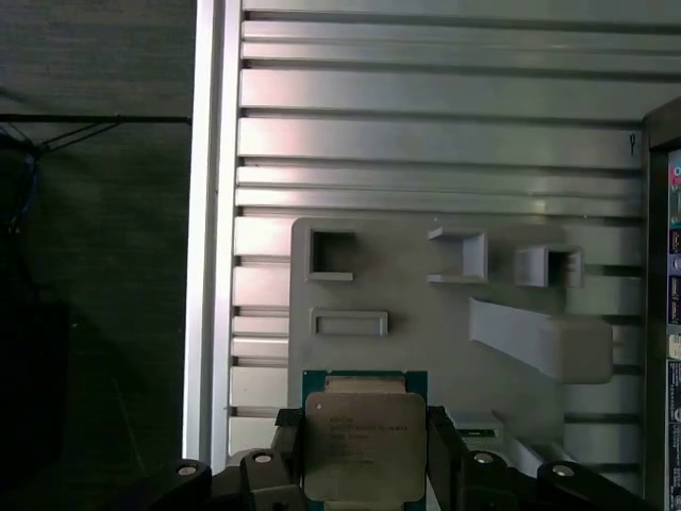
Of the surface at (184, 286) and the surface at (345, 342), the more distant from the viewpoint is the surface at (184, 286).
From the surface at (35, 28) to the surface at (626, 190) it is 155 cm.
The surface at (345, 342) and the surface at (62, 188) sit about 121 cm from each other.
